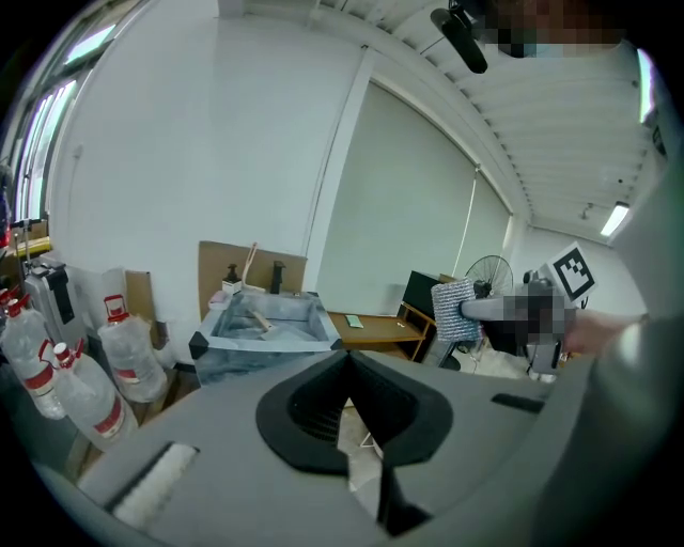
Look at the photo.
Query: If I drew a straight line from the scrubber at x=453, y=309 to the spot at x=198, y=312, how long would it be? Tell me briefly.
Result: Looks like 122.1 cm.
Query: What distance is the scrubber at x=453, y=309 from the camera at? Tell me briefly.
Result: 19.2 cm.
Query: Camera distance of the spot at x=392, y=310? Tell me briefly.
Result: Close to 165.4 cm.
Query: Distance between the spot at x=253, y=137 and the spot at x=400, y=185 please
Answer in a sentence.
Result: That's roughly 118.2 cm.
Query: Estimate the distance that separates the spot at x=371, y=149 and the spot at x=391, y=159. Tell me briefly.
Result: roughly 20.9 cm
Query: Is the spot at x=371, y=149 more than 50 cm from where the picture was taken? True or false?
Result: True.
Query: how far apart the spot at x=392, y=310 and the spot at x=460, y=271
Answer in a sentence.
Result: It's about 119.8 cm.
